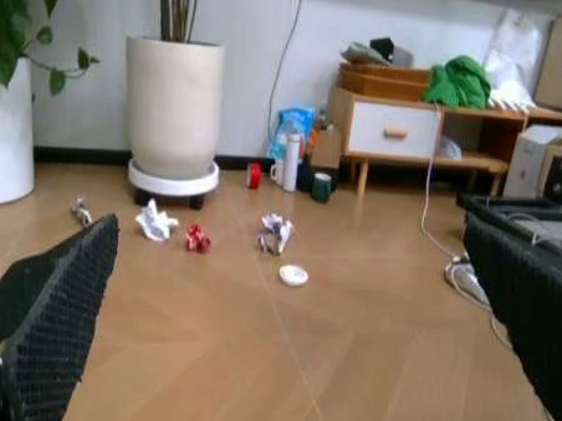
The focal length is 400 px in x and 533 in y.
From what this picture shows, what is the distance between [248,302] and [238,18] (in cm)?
123.4

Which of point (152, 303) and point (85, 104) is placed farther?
point (85, 104)

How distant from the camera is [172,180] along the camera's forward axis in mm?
1552

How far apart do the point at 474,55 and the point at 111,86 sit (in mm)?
2010

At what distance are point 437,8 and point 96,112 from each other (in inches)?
72.95

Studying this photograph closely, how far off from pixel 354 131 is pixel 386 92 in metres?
0.206

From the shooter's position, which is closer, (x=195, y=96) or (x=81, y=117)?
(x=195, y=96)

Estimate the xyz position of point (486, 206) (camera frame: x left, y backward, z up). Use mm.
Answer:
(-845, -1710, 11)

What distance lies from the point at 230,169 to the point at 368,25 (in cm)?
93.3

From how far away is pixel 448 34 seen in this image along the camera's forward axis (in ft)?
7.606

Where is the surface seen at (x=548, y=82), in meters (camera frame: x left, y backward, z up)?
(-1.609, -2.529, 0.578)

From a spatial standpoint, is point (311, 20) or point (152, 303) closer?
point (152, 303)

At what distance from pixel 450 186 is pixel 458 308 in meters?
1.258

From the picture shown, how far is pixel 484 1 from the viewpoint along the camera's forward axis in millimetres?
2335

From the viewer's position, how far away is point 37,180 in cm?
165.5

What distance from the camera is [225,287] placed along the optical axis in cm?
120.1

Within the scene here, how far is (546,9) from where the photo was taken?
2457 mm

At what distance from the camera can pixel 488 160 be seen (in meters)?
2.197

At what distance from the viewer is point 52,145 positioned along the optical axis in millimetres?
1863

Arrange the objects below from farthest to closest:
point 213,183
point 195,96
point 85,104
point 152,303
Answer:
1. point 85,104
2. point 213,183
3. point 195,96
4. point 152,303

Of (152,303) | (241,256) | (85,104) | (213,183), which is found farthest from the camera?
(85,104)

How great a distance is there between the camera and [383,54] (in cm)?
197.4

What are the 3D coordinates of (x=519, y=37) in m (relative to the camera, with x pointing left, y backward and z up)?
(-1.377, -2.426, 0.751)
